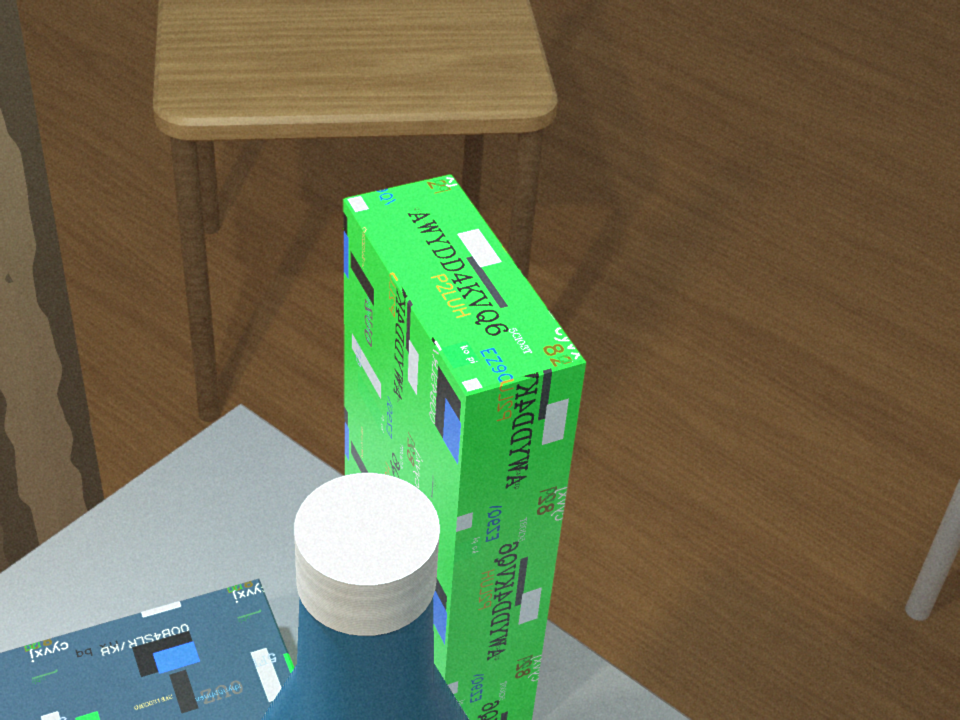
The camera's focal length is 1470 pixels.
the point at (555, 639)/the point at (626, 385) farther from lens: the point at (626, 385)
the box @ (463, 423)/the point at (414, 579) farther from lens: the box @ (463, 423)
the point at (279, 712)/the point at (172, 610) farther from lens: the point at (172, 610)
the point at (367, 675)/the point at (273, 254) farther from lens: the point at (273, 254)
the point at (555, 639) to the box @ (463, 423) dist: 7.4 in
